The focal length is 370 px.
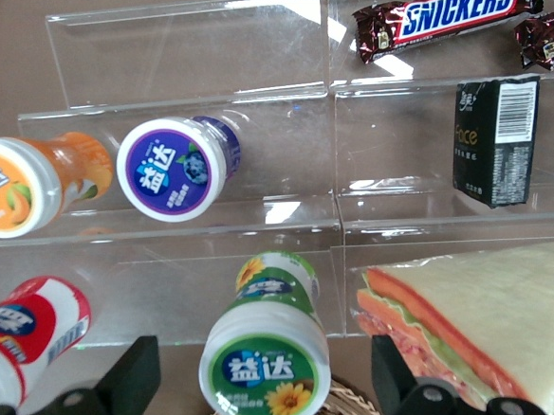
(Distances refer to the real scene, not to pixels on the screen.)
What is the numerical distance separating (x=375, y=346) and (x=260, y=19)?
0.298 m

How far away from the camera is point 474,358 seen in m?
0.141

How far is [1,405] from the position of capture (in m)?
0.097

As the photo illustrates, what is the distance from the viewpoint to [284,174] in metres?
0.357

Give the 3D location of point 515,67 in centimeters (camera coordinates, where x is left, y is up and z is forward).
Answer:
(-21.3, 12.5, 31.7)

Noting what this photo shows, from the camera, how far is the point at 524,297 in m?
0.161

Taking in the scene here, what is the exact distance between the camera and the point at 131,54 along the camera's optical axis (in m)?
0.342

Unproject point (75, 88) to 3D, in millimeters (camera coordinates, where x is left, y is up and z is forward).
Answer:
(192, 113, 355)

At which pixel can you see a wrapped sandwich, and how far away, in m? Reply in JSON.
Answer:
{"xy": [487, 317], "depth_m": 0.153}

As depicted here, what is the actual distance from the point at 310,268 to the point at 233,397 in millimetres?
94

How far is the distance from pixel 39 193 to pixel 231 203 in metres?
0.183

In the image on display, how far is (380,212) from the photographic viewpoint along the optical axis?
0.357 m

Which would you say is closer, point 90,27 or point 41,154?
point 41,154

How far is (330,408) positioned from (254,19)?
1.215 feet

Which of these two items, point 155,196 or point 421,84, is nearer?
point 155,196

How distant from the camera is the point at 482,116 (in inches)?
8.32

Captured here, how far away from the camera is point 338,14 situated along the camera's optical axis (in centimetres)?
31.9

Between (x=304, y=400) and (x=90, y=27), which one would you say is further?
(x=90, y=27)
